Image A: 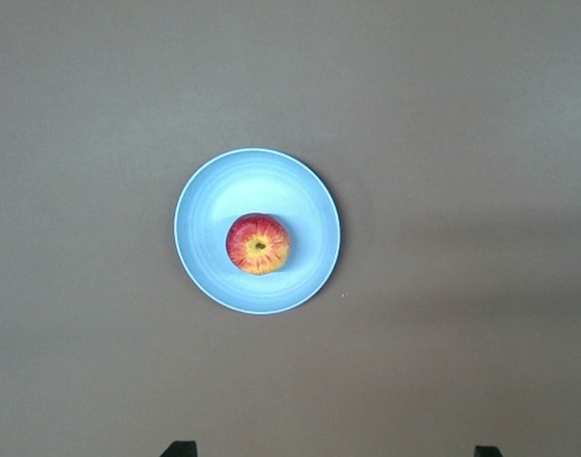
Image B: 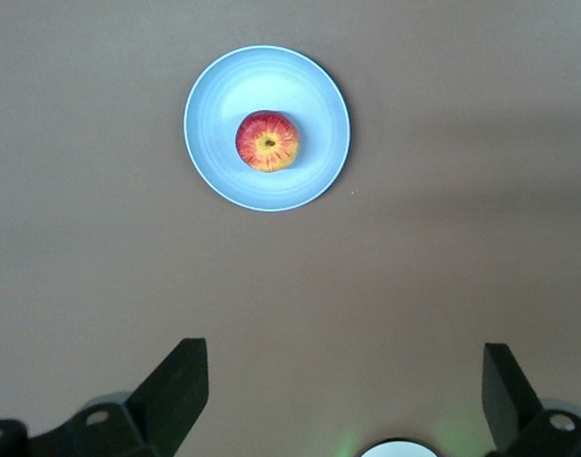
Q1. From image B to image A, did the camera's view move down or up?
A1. Up.

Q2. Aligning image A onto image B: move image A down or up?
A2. Up.

